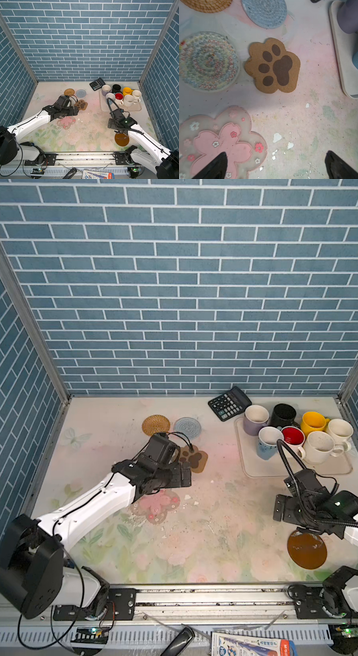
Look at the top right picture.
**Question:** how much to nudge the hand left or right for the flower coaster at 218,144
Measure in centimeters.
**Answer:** 10.1 centimeters to the left.

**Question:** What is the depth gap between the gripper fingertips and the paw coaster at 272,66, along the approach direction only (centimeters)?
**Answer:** 16.5 centimeters.

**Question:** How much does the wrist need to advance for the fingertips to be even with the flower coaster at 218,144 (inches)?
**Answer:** 2.6 inches.

